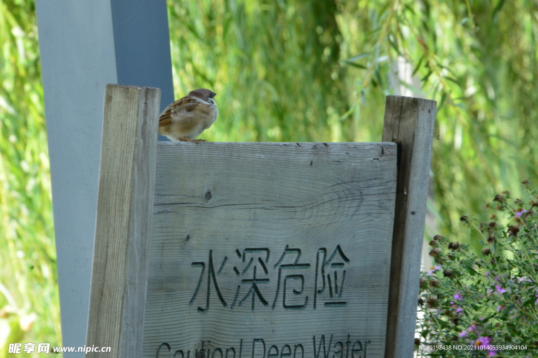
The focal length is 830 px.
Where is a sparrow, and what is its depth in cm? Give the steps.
Location: (188, 116)
Edge pixels: (162, 134), (216, 93)
Span in pixels = √((216 − 162)² + (134 − 93)²) = 68 px
Physical span ≈ 11.5 cm
Distance = focal length × physical span / span in pixels = 830 × 11.5 / 68 = 140.4 cm
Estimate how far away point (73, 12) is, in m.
1.51
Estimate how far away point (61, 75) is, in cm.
152.4
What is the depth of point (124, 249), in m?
1.15
